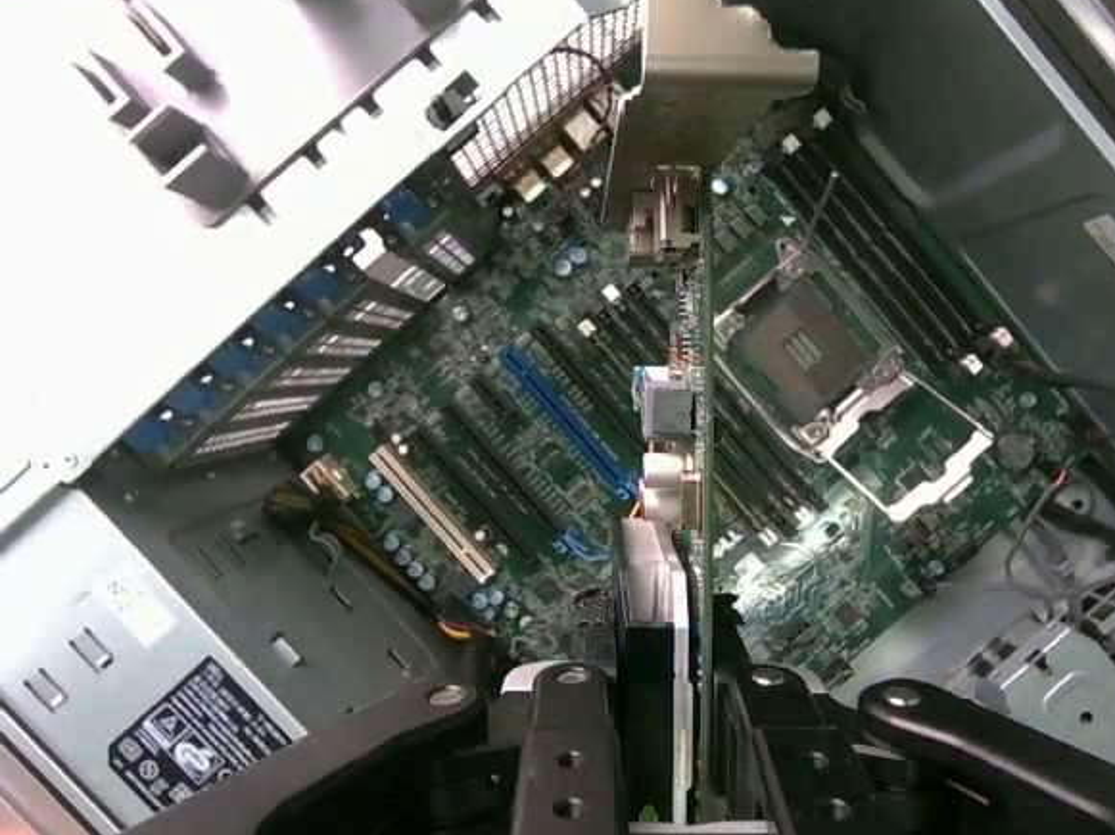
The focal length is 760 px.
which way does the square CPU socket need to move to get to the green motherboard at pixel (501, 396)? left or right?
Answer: left
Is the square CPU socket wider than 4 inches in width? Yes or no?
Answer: No.
